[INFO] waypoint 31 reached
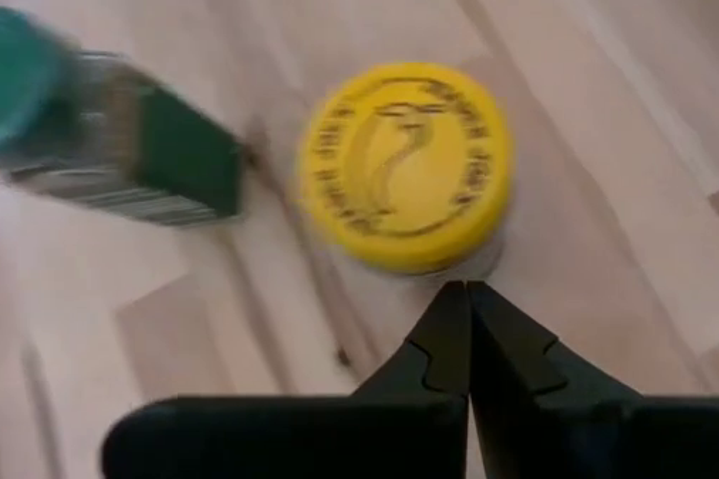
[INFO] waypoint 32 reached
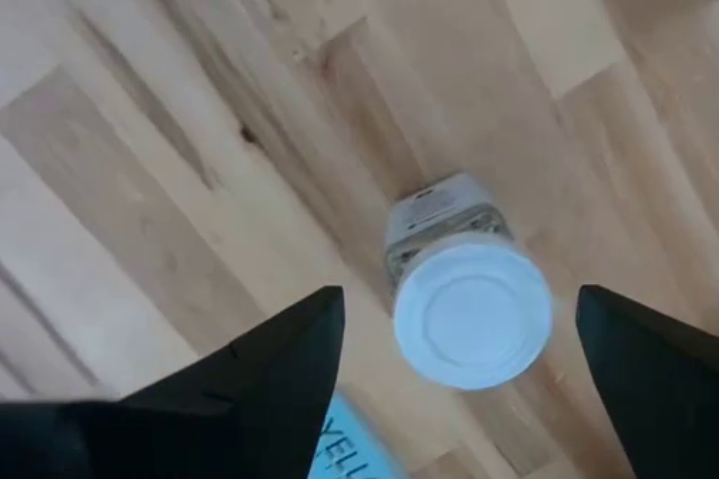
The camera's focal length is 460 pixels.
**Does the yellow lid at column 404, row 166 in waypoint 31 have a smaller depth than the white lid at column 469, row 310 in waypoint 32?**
Yes.

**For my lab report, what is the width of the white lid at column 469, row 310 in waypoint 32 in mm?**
44 mm.

